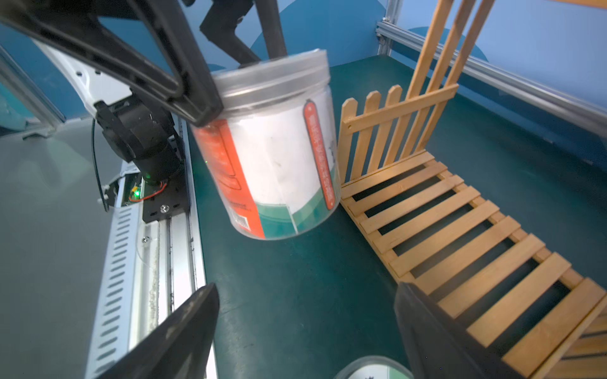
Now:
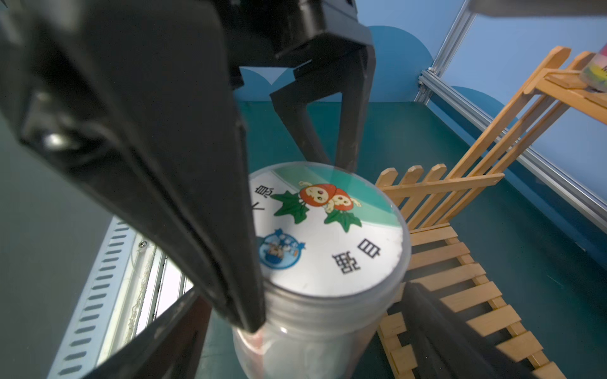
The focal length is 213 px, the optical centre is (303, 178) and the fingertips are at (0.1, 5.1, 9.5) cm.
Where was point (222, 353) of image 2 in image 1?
[241, 306]
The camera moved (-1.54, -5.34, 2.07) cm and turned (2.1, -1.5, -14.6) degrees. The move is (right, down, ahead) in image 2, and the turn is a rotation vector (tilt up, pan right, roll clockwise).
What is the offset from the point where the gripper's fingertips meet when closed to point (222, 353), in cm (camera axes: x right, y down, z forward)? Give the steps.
In image 1: (241, 306)
Lens distortion: small
With the camera's turn undone = (241, 306) rotated by (-2.1, 1.5, 14.6) degrees = (214, 296)
Parallax in y = 296 - 353 = -57 px
Pixels from centre = 296 - 178 = 118 px
Depth = (focal length · move down - pixels from centre · move ahead) / parallax = (213 · (-5.34) - 118 · 2.07) / (-57) = (-1137.42 - 244.26) / (-57) = -1381.68 / (-57) = 24.2 cm
Right of the camera ≈ -9.3 cm
Down from the camera ≈ 18.7 cm
From the fingertips = (right, down, depth) - fingertips = (-9.3, 18.7, 24.2) - (0.1, 5.1, 9.5) = (-9.4, 13.6, 14.7) cm
Would the fingertips close on that exact spot? no
